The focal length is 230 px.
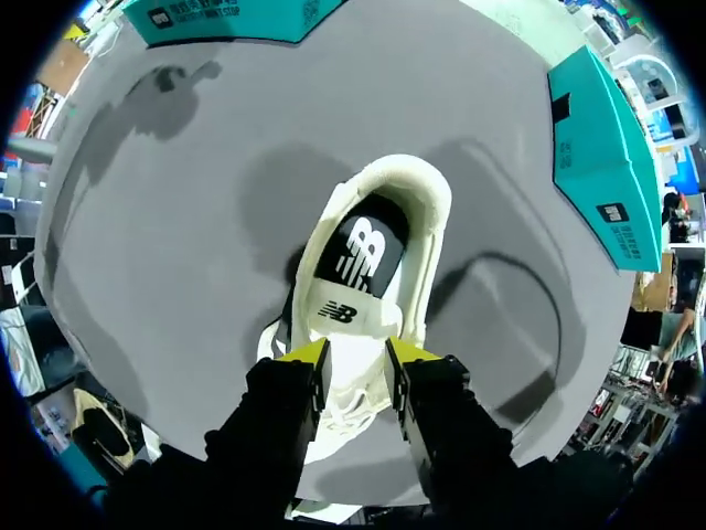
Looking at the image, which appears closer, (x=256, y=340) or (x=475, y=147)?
(x=256, y=340)

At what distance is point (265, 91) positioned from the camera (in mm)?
199

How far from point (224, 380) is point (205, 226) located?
0.166m

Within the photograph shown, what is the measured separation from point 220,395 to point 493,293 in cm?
33.8

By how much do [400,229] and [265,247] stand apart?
0.403ft

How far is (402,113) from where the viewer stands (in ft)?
0.711

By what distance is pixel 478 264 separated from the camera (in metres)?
0.230

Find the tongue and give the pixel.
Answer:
(345,314)

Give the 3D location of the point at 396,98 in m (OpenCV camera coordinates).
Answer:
(0.043, -0.172, 0.216)

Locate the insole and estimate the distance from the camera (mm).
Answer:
(360,251), 172 mm

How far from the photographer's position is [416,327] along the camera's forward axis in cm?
13.5

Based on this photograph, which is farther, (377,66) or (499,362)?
(499,362)

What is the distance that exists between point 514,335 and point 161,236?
439mm

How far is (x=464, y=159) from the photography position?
22.6cm

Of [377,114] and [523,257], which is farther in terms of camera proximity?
[523,257]

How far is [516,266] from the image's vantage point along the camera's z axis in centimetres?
23.7

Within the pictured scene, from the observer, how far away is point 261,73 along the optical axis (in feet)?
0.648

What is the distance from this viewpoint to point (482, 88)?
0.228 m

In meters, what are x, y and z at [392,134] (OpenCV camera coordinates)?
(0.035, -0.123, 0.216)
